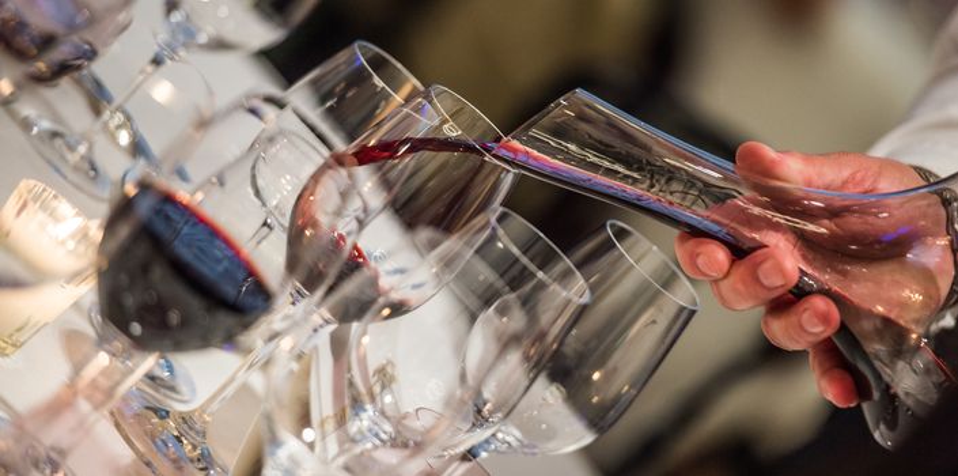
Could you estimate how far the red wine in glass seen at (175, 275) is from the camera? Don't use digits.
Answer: Eighty centimetres
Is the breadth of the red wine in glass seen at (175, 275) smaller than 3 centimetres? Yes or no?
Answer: No
